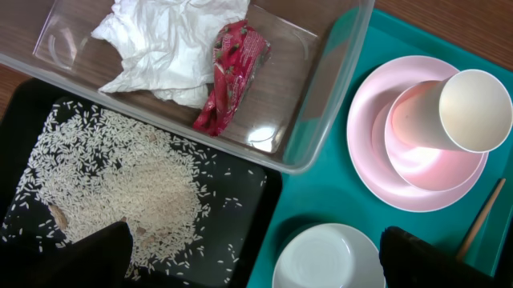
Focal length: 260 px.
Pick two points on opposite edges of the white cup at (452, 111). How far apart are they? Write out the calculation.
Real size ≈ 6.7 cm
Edge pixels: (452, 76), (452, 150)
Apparent size = 150 − 76 = 74 px
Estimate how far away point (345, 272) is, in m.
0.310
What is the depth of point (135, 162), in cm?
28.6
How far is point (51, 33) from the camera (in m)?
0.280
